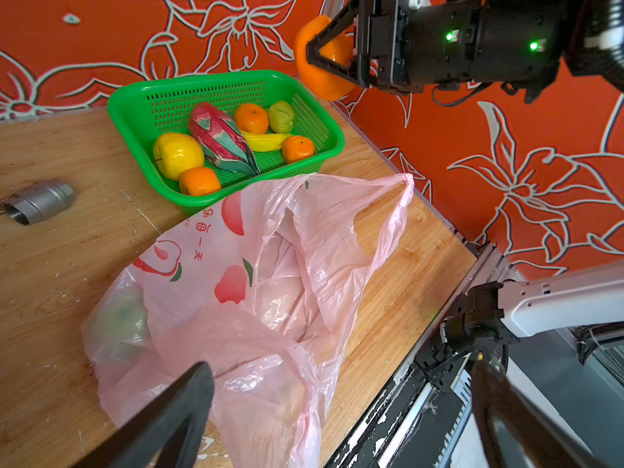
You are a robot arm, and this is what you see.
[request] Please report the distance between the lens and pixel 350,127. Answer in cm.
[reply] 75.9
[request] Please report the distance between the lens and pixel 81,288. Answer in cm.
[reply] 39.8
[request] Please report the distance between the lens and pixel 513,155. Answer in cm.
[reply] 54.6
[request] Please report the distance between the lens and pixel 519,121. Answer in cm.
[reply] 51.3
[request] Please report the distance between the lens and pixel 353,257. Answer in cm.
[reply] 38.2
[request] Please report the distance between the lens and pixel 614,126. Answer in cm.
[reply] 41.1
